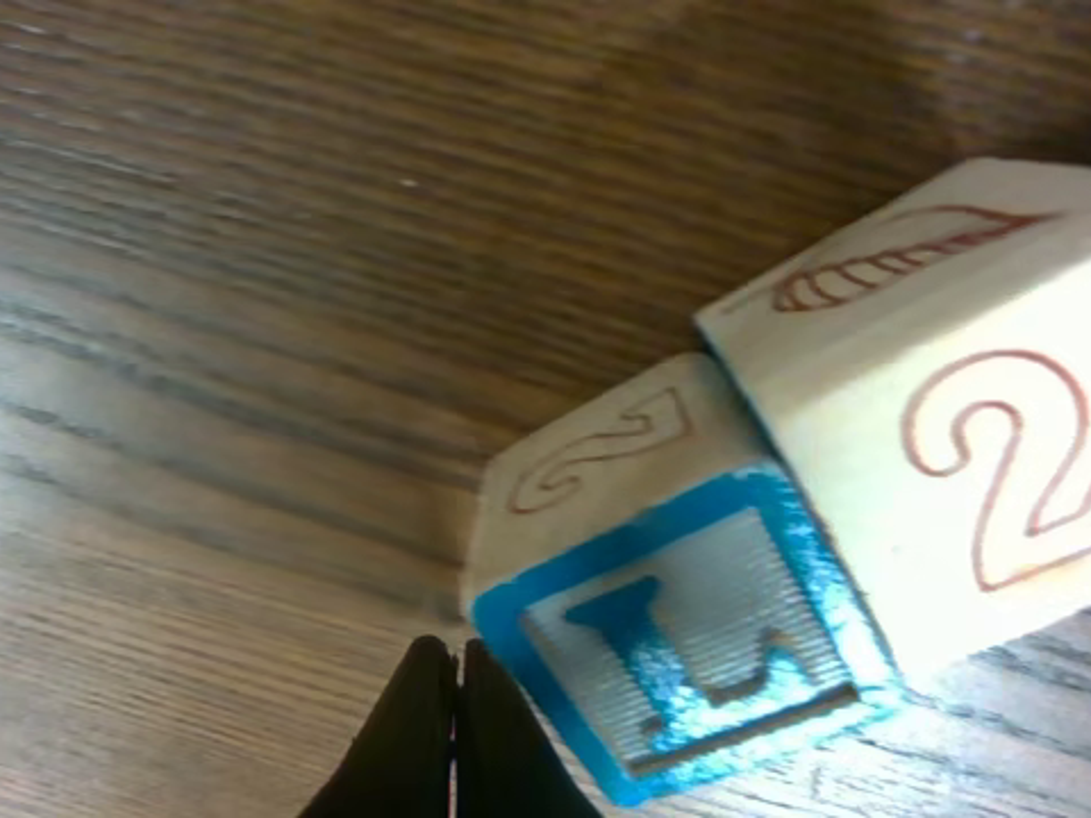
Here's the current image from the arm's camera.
If someone accidentally deleted half the image and the square-set tan block seen at column 948, row 348 survived, which half went, left or right? Left.
Suppose a light puff of air blows the square-set tan block seen at column 948, row 348 slightly toward the camera's right. Do the square-set tan block seen at column 948, row 348 and the blue-faced cube seen at column 667, row 610 end up further apart or closer together? Further apart.
If pixel rows were numbered from the bottom of the photo upward, which of the square-set tan block seen at column 948, row 348 or the blue-faced cube seen at column 667, row 610 would sit on a higher-numbered row? The square-set tan block.
